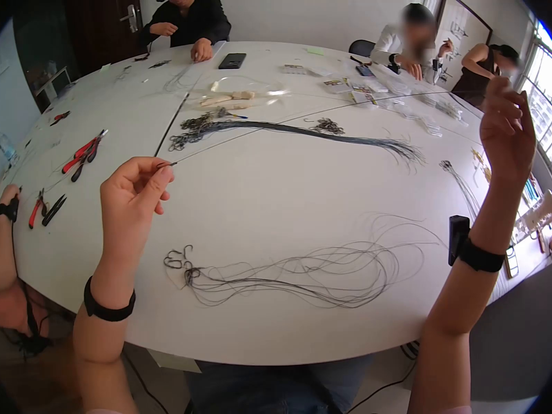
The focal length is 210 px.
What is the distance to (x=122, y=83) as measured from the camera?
60.0 centimetres

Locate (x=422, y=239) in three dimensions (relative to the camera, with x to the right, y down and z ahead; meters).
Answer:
(0.264, 0.057, 0.314)

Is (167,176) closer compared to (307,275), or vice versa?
(167,176)

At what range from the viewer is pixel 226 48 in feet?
2.43

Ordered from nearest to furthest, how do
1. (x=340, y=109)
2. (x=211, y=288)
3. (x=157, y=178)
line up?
(x=157, y=178), (x=211, y=288), (x=340, y=109)

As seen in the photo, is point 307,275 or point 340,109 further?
point 340,109

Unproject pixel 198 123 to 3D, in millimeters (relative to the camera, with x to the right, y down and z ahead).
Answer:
(-171, -185, 422)

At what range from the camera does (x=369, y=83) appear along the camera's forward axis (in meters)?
0.59

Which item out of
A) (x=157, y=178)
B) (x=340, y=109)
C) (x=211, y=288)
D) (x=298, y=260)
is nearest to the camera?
(x=157, y=178)

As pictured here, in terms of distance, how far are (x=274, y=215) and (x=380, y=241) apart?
17.4 centimetres

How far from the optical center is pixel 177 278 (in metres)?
0.26

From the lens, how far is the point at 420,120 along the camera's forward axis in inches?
21.38

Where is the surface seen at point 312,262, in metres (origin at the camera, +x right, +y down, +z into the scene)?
(0.050, 0.077, 0.283)

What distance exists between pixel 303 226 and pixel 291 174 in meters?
0.09

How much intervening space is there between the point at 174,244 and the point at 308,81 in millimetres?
599

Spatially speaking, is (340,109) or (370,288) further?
(340,109)

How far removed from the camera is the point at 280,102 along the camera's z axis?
1.610 feet

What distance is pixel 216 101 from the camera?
47.4 cm

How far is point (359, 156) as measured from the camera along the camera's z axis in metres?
0.40

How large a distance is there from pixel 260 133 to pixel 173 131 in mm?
199

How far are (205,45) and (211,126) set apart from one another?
1.609ft

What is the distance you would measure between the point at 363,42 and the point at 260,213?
165.4 centimetres

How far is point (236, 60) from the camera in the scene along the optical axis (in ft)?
2.11
